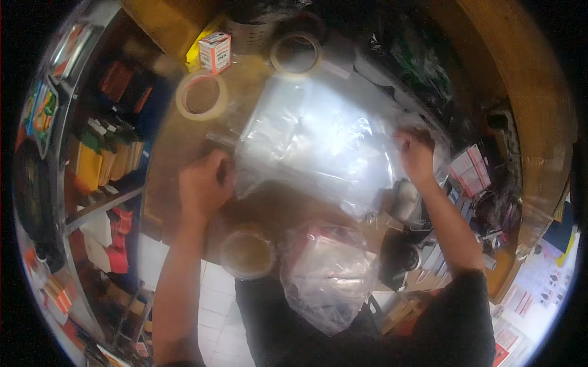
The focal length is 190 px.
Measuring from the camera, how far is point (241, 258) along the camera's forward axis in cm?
27.4

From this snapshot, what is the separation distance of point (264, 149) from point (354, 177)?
20.0 cm

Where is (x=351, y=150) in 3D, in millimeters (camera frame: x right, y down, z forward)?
(110, -73, 388)

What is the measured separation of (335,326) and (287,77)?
47.7 cm

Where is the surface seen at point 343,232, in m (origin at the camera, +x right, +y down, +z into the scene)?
(0.088, 0.097, 0.366)

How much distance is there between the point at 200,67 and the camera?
251mm

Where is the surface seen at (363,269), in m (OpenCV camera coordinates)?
(0.147, 0.197, 0.387)

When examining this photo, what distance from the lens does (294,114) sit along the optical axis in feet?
1.118

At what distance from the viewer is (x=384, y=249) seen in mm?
503

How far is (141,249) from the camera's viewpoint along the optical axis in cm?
98.4

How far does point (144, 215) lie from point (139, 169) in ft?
0.328

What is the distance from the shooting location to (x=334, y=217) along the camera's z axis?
1.360 feet

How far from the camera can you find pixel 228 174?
309mm

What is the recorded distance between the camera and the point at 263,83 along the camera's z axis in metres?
0.311

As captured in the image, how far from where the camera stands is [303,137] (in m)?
0.355

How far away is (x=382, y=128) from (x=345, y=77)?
0.465ft
